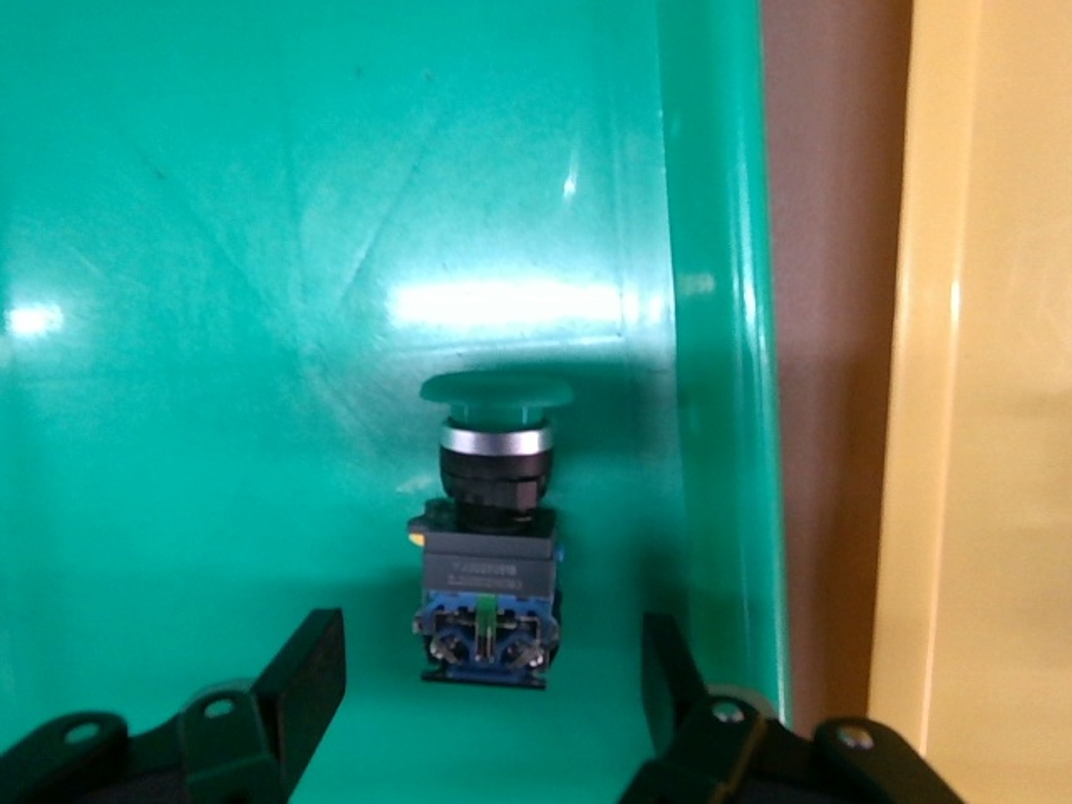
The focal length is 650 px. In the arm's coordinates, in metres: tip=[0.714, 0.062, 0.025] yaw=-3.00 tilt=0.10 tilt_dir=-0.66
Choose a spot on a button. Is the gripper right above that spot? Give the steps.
Button: pixel (489, 538)
Where the gripper would land: (497, 640)
Error right in the image ≈ -0.001 m
Error up in the image ≈ 0.026 m
Image right, in the arm's axes = (cos(yaw), sin(yaw)) = (cos(-3.00), sin(-3.00)) = (-0.990, -0.141)
Image up, in the arm's axes = (-sin(yaw), cos(yaw)) = (0.141, -0.990)
Move = error right * image right + error up * image up = -0.001 * (-0.990, -0.141) + 0.026 * (0.141, -0.990) = (0.005, -0.026) m
Goal = tip + move = (0.714, 0.062) + (0.005, -0.026) = (0.719, 0.036) m
Length of the move = sqrt(0.005^2 + (-0.026)^2) = 0.026 m
Lined up (within 0.02 m)? 0.026 >= 0.02, so no
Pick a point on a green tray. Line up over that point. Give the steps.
Green tray: pixel (252, 252)
Where the gripper would land: (497, 640)
Error right in the image ≈ -0.073 m
Error up in the image ≈ 0.104 m
Image right, in the arm's axes = (cos(yaw), sin(yaw)) = (cos(-3.00), sin(-3.00)) = (-0.990, -0.141)
Image up, in the arm's axes = (-sin(yaw), cos(yaw)) = (0.141, -0.990)
Move = error right * image right + error up * image up = -0.073 * (-0.990, -0.141) + 0.104 * (0.141, -0.990) = (0.087, -0.093) m
Goal = tip + move = (0.714, 0.062) + (0.087, -0.093) = (0.801, -0.031) m
Length of the move = sqrt(0.087^2 + (-0.093)^2) = 0.127 m
Lined up before the move (within 0.02 m)? 0.127 >= 0.02, so no
